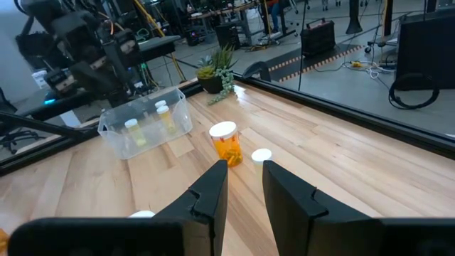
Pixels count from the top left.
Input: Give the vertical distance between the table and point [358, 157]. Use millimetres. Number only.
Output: 0
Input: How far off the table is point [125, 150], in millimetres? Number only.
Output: 24
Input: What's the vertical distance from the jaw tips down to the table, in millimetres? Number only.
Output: 181
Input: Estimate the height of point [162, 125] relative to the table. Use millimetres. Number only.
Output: 42
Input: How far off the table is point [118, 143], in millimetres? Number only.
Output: 46
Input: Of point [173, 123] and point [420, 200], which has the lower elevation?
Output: point [420, 200]
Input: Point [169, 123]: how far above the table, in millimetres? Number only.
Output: 39
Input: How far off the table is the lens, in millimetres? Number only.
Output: 253
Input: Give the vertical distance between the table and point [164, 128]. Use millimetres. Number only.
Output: 33
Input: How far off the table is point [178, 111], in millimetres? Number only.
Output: 57
